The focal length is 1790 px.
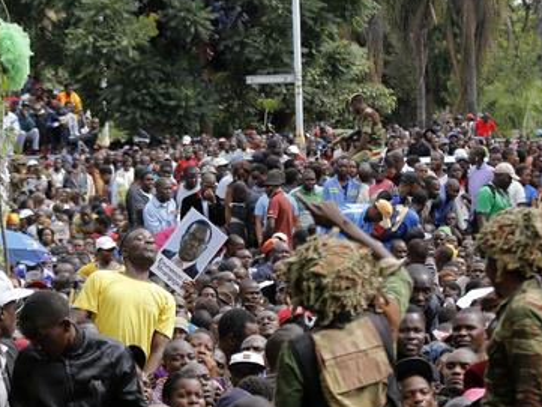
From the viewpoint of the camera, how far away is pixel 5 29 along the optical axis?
42.7ft

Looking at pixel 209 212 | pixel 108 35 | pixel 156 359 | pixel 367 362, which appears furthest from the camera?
pixel 108 35

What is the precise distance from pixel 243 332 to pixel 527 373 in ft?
11.7

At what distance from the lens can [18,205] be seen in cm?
2495

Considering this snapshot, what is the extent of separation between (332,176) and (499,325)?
47.7 ft

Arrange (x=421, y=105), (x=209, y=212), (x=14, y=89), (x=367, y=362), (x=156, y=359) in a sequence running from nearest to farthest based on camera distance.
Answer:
(x=367, y=362) < (x=156, y=359) < (x=14, y=89) < (x=209, y=212) < (x=421, y=105)

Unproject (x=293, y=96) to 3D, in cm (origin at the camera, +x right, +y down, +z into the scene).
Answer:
(49, -235, 3987)

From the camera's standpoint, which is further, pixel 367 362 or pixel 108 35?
pixel 108 35

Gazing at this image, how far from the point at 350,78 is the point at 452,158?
16.6 metres

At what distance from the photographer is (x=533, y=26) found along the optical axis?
189 ft

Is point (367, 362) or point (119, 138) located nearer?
point (367, 362)

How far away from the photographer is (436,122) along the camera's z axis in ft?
168

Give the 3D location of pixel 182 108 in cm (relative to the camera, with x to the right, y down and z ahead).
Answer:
(-195, -207, 3938)

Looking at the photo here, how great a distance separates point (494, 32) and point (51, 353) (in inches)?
1787

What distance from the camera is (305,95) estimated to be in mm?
40516

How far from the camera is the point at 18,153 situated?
32085 mm

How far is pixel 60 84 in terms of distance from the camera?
42697 mm

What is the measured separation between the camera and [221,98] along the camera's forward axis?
40.7 metres

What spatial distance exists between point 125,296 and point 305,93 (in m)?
31.0

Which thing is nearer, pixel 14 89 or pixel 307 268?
pixel 307 268

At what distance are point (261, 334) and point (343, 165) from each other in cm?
996

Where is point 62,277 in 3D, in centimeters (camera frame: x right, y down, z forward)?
(-173, 61, 1478)

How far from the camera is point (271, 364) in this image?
29.6 ft
